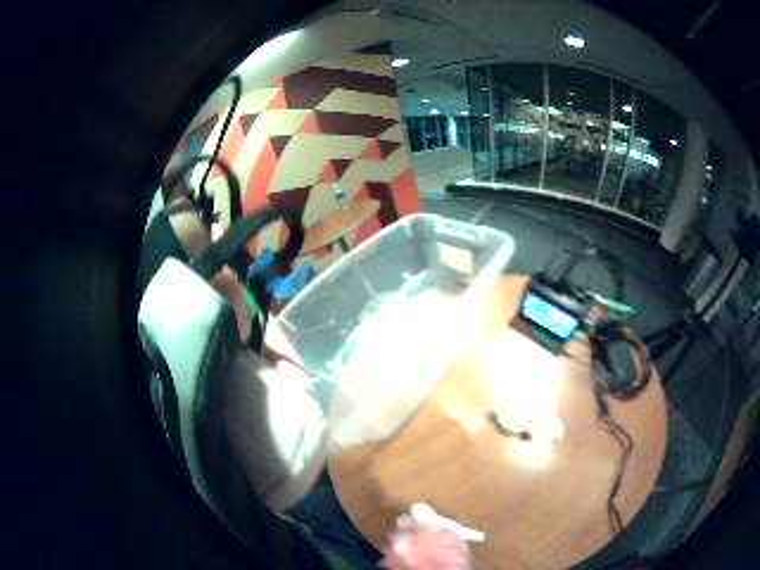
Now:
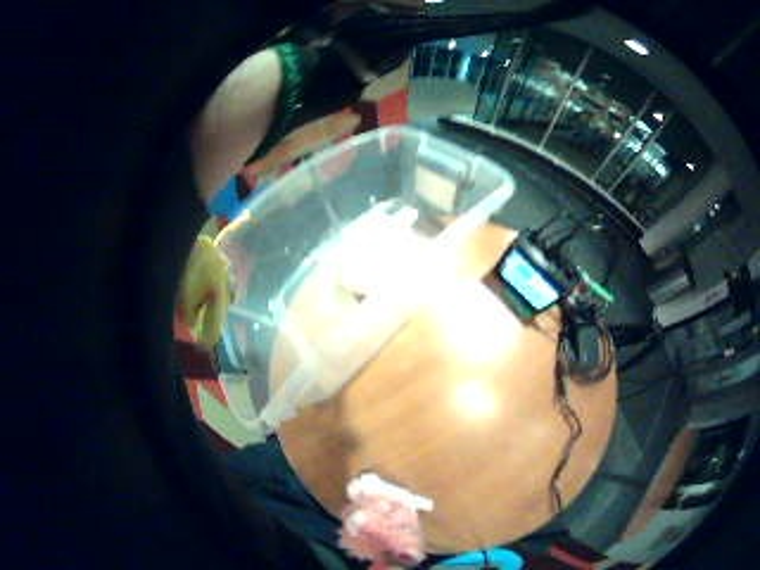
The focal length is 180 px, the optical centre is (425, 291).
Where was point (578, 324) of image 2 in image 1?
[604, 343]
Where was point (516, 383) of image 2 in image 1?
[556, 412]
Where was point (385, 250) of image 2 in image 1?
[422, 313]
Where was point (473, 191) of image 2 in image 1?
[483, 255]
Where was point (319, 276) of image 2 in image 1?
[368, 340]
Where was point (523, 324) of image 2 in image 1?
[554, 355]
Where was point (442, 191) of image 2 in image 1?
[461, 258]
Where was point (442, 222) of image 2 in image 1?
[465, 282]
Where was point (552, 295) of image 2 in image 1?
[571, 323]
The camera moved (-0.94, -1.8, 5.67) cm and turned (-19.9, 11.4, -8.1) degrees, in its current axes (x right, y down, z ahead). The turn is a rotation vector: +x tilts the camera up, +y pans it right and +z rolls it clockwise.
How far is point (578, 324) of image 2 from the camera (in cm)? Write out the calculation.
In image 1: (604, 343)
Lens distortion: too large to triangulate
Estimated depth ≈ 28.9 cm
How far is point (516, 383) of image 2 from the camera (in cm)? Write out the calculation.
In image 1: (556, 412)
Lens distortion: too large to triangulate
Estimated depth ≈ 26.8 cm
